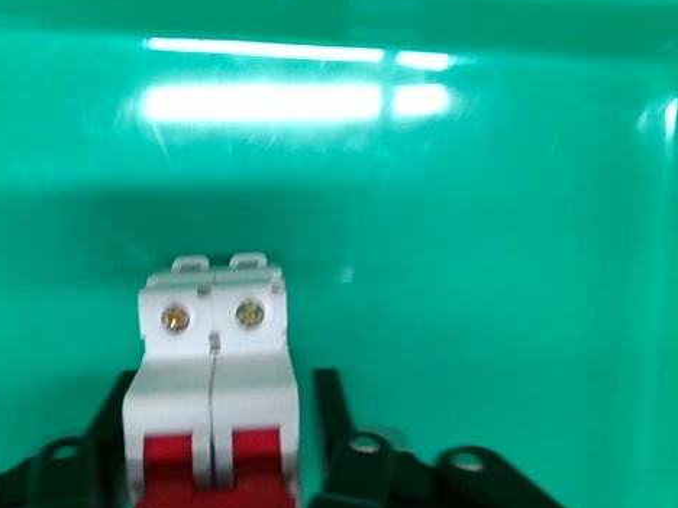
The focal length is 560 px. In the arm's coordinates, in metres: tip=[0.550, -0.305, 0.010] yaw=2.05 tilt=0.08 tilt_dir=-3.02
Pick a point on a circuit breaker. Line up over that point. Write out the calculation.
Circuit breaker: at (215, 403)
Spot straight below the gripper: (228, 397)
Error right in the picture: about -0.001 m
Error up in the picture: about 0.018 m
Picture right, in the arm's axes = (cos(yaw), sin(yaw)) = (cos(2.05), sin(2.05)) = (-0.461, 0.887)
Picture up, in the arm's axes = (-sin(yaw), cos(yaw)) = (-0.887, -0.461)
Move = error right * picture right + error up * picture up = -0.001 * (-0.461, 0.887) + 0.018 * (-0.887, -0.461) = (-0.016, -0.009) m
Goal = tip + move = (0.550, -0.305) + (-0.016, -0.009) = (0.534, -0.314) m
Distance to move = sqrt((-0.016)^2 + (-0.009)^2) = 0.018 m
Already lined up (within 0.02 m)? 0.018 < 0.02, so yes
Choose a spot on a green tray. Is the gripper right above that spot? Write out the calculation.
Green tray: at (262, 3)
Spot straight below the gripper: (228, 397)
Error right in the picture: about 0.012 m
Error up in the picture: about 0.114 m
Picture right, in the arm's axes = (cos(yaw), sin(yaw)) = (cos(2.05), sin(2.05)) = (-0.461, 0.887)
Picture up, in the arm's axes = (-sin(yaw), cos(yaw)) = (-0.887, -0.461)
Move = error right * picture right + error up * picture up = 0.012 * (-0.461, 0.887) + 0.114 * (-0.887, -0.461) = (-0.107, -0.042) m
Goal = tip + move = (0.550, -0.305) + (-0.107, -0.042) = (0.443, -0.347) m
Distance to move = sqrt((-0.107)^2 + (-0.042)^2) = 0.115 m
Lined up (within 0.02 m)? 0.115 >= 0.02, so no
